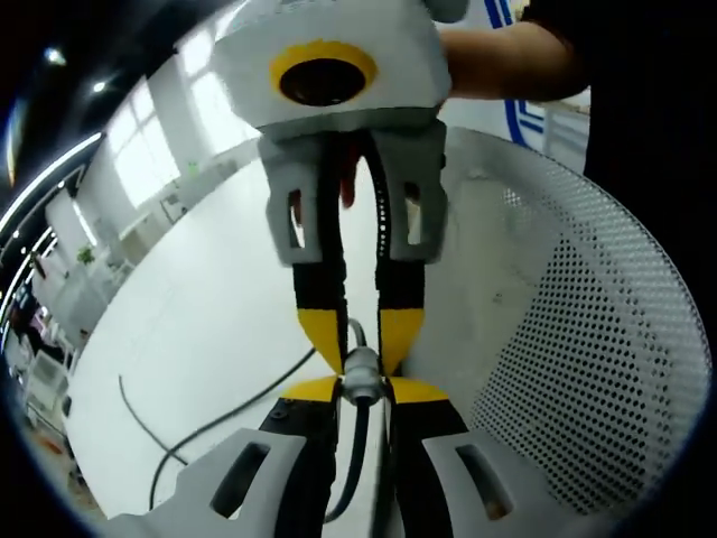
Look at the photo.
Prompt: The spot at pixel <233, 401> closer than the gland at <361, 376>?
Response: no

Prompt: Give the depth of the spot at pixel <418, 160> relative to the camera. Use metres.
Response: 0.087 m

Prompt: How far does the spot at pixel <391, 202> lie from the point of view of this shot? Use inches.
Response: 3.7 in

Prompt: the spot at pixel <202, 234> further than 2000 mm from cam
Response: no

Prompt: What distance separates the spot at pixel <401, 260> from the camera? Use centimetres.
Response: 10.1 cm

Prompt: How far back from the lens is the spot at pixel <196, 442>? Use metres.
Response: 0.202 m

